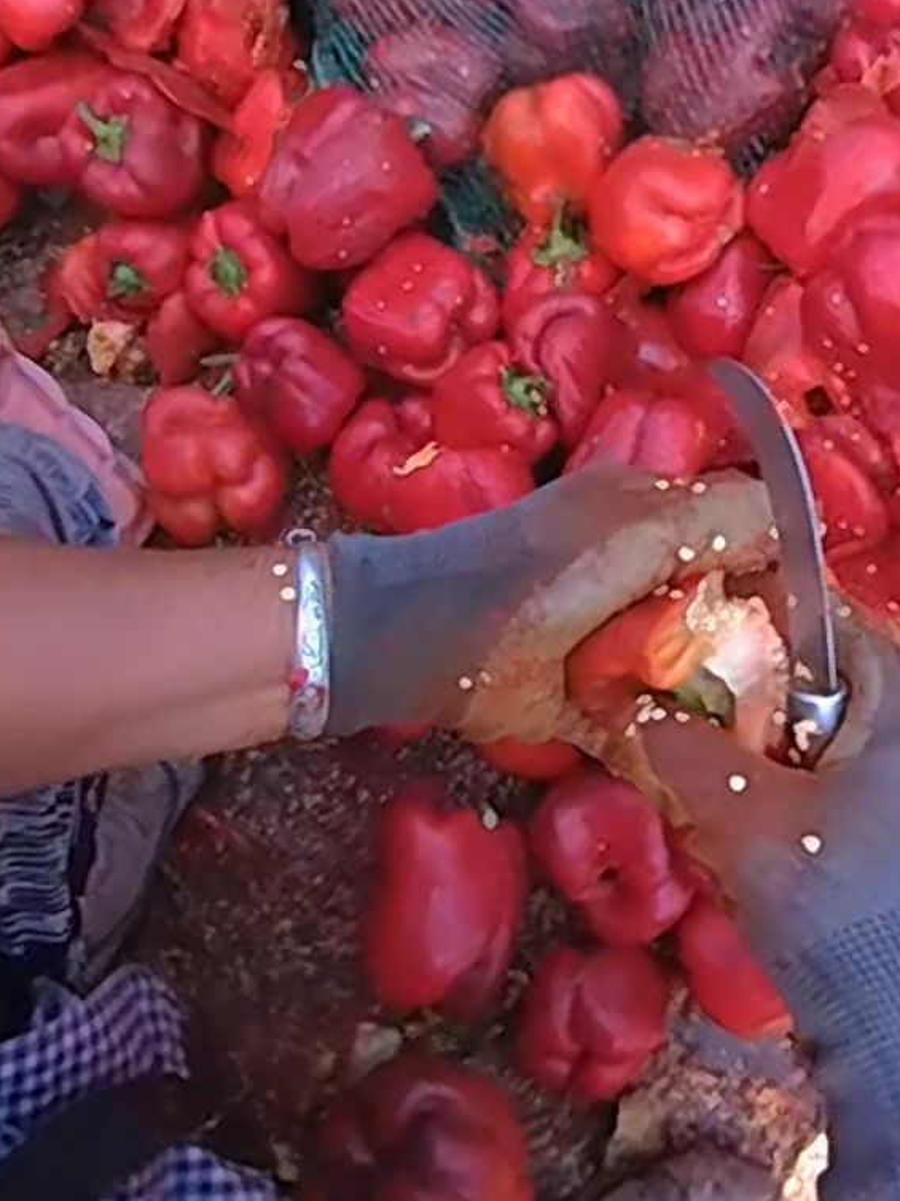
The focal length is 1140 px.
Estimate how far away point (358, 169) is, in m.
0.68
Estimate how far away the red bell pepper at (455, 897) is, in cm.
67.8
